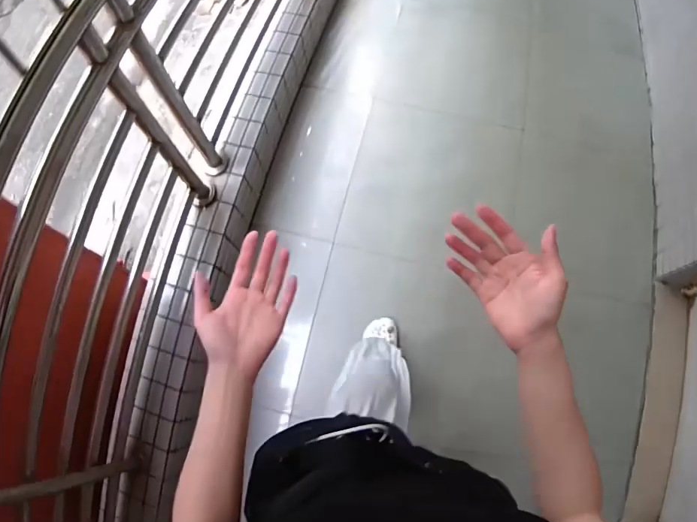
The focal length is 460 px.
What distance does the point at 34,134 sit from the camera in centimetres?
223.1

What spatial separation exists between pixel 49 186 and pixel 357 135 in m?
1.210

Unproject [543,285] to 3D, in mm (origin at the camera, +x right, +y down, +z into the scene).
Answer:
(181, 26, 407)

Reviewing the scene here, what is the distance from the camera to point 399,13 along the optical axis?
178.5cm

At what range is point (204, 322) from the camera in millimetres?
468

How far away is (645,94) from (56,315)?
7.261ft

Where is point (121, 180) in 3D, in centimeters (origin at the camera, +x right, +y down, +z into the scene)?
(-96.6, -30.8, 176.3)

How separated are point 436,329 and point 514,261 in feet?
3.671

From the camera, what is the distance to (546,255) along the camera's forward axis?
16.15 inches

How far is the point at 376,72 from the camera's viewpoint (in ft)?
5.722

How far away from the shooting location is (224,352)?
457 millimetres

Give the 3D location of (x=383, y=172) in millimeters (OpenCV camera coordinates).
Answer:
(126, -320, 1648)

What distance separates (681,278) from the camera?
4.389 ft

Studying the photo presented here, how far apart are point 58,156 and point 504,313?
771mm

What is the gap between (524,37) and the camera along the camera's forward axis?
5.757ft

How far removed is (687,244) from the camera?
4.136 ft
